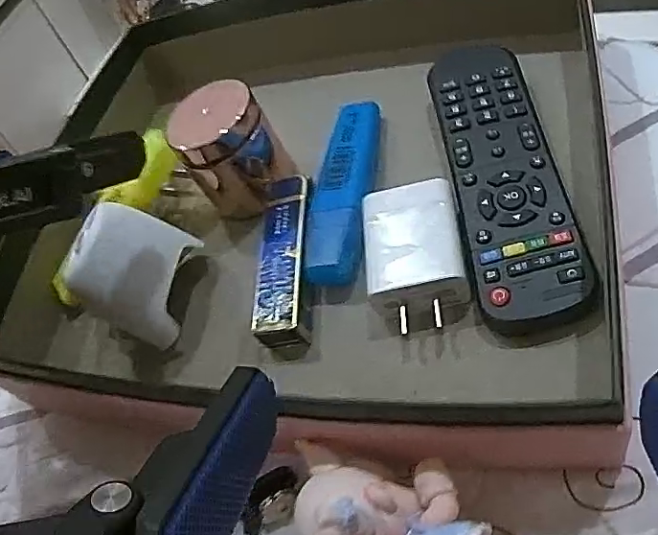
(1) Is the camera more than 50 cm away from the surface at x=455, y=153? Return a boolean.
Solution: false
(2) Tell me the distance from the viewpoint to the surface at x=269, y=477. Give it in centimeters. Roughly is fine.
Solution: 21 cm
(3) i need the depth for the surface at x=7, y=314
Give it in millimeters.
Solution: 272 mm
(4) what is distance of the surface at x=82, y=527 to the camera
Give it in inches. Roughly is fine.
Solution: 3 in
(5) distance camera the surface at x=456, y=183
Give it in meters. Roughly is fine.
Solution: 0.24 m
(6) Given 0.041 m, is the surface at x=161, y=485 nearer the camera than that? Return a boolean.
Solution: false
